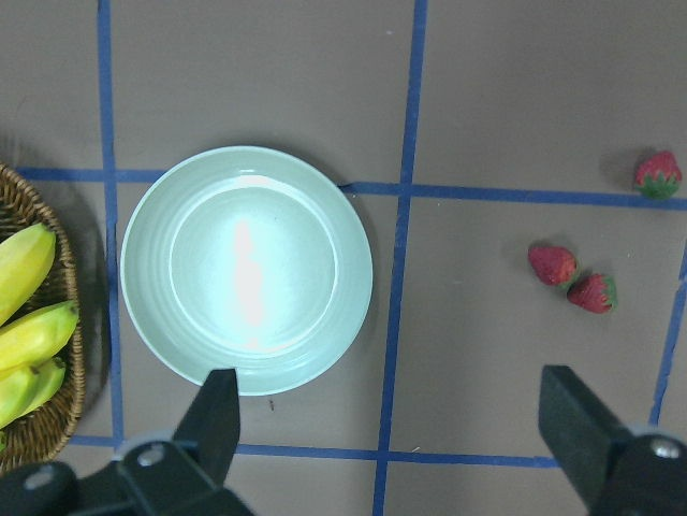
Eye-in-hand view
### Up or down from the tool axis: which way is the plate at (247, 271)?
It's down.

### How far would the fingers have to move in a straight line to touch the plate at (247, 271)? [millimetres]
About 272 mm from the plate at (247, 271).

